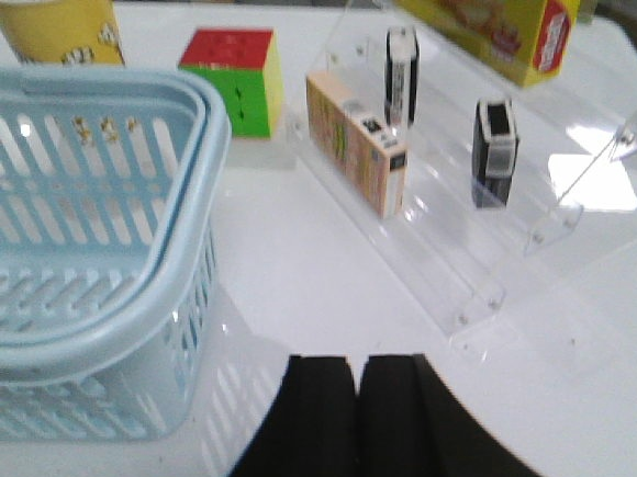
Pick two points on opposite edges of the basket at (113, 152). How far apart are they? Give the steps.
Physical size ≈ 24.8 cm
Opposite edges: (115, 68), (115, 440)
Size in pixels = 440 - 68 = 372 px
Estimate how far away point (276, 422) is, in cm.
9.0
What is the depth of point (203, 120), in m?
0.33
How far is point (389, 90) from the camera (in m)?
0.49
